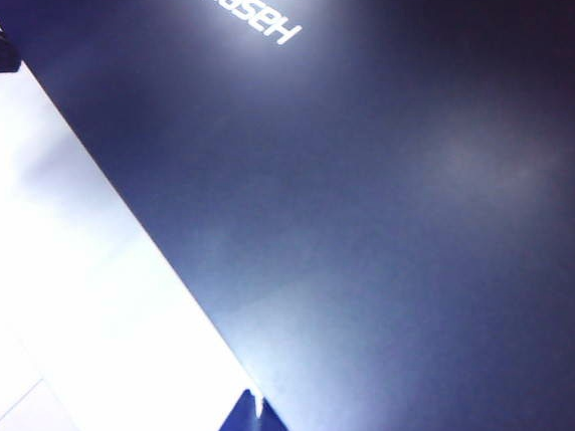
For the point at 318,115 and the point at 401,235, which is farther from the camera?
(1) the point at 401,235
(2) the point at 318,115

2

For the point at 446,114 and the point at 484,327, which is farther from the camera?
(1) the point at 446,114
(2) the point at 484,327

1

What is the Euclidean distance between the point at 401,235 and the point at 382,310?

1.7 cm.

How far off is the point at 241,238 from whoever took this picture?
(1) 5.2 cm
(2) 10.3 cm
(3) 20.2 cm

2

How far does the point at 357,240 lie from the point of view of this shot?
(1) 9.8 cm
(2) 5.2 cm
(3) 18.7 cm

1

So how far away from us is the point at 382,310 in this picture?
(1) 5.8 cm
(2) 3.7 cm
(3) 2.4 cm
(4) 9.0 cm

4

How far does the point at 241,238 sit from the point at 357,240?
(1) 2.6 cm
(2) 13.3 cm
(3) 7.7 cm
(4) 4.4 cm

1

